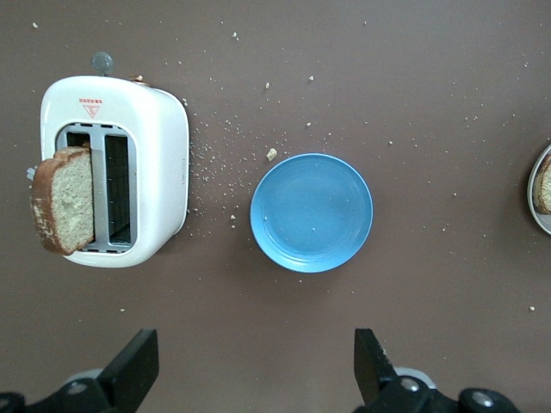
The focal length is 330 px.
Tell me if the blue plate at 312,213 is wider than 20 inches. no
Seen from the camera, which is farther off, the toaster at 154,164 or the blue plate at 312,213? blue plate
